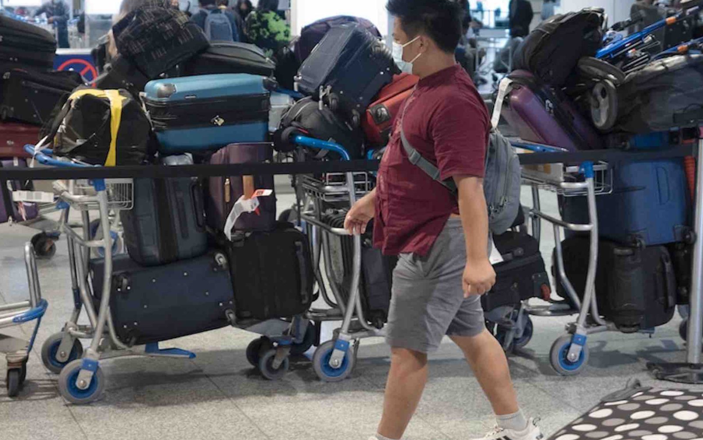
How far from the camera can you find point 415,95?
4.09 meters

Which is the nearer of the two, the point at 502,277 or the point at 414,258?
the point at 414,258

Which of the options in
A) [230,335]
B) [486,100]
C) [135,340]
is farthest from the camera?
[486,100]

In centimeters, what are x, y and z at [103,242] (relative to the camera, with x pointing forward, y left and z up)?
(511, 99, -9)

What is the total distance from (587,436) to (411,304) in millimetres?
1003

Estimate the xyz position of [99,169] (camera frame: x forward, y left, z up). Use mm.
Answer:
(4982, 982, 196)

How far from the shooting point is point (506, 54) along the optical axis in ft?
59.7

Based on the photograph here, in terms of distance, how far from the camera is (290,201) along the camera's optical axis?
10.7m

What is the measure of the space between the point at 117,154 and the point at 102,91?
262mm

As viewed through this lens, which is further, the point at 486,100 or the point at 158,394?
the point at 486,100

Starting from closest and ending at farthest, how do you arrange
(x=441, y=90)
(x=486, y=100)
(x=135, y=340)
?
(x=441, y=90) → (x=135, y=340) → (x=486, y=100)

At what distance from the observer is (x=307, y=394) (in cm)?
537

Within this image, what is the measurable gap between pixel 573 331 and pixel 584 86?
109 centimetres

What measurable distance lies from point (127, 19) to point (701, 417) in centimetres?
388

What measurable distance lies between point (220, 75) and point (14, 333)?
1.97 m

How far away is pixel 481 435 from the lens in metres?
4.78

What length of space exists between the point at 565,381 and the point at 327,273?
1162 millimetres

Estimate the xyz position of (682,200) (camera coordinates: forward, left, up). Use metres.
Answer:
(5.69, -1.50, 0.09)

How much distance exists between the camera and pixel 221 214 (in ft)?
17.7

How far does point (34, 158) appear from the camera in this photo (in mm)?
5254

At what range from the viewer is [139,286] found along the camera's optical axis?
525cm

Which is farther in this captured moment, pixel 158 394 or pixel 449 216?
pixel 158 394

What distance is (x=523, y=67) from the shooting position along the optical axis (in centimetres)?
570
